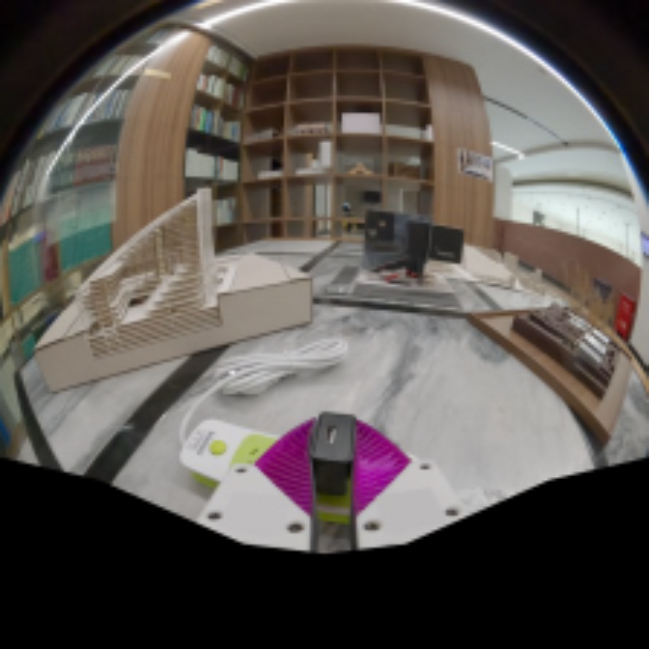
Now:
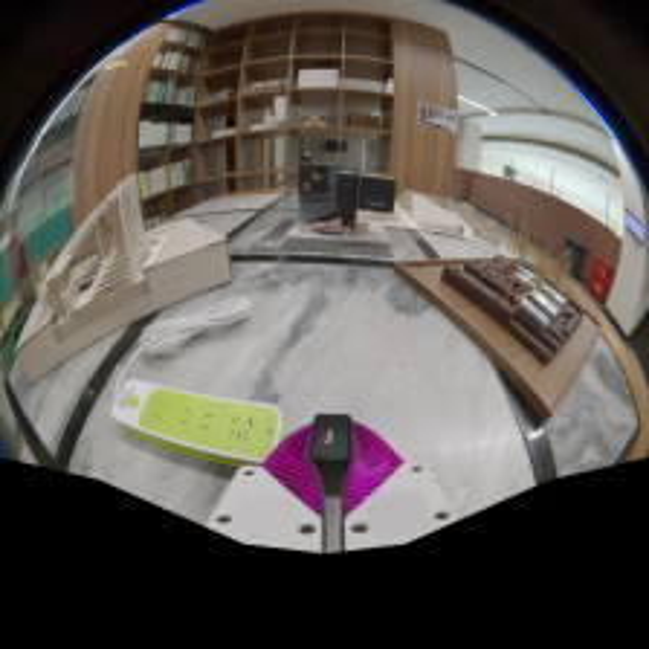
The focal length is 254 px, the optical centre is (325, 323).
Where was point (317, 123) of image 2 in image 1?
[362, 170]
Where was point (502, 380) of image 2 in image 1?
[574, 417]
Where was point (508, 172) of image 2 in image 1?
[537, 217]
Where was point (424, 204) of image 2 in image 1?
[475, 256]
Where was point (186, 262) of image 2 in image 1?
[268, 295]
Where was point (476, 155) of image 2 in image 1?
[508, 202]
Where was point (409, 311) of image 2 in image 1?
[493, 360]
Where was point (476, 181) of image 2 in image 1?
[509, 230]
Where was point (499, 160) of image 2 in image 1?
[529, 206]
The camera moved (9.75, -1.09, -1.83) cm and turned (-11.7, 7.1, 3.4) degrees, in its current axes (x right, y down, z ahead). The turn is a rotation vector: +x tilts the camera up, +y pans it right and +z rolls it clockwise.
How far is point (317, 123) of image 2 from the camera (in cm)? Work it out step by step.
Same point in image 1: (362, 170)
Lens distortion: too large to triangulate
Depth: about 200.2 cm
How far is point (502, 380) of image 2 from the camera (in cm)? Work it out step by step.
Same point in image 1: (574, 417)
Lens distortion: too large to triangulate
Depth: about 28.0 cm
